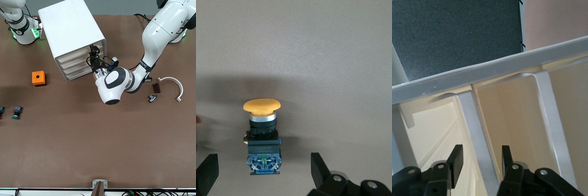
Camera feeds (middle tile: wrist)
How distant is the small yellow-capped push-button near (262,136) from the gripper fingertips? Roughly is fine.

0.02 m.

